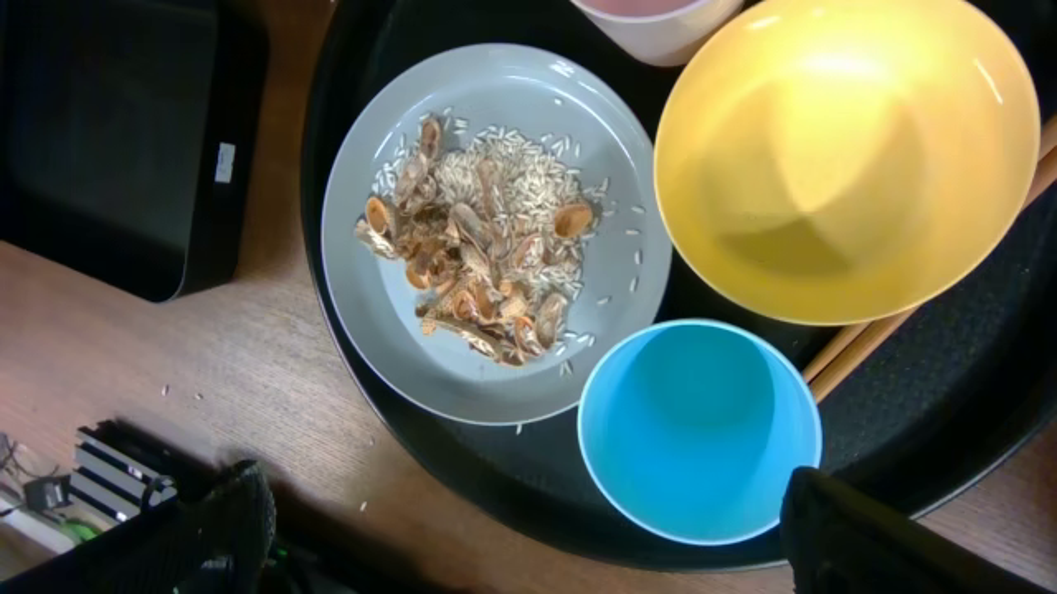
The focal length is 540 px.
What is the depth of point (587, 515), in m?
0.282
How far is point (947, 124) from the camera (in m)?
0.198
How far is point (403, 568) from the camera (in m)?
0.329
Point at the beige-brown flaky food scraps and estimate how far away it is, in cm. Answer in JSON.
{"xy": [471, 264], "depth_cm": 26.7}
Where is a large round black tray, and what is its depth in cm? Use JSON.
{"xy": [957, 378], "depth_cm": 22.1}
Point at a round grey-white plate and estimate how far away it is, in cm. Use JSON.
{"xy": [352, 273], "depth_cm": 30.1}
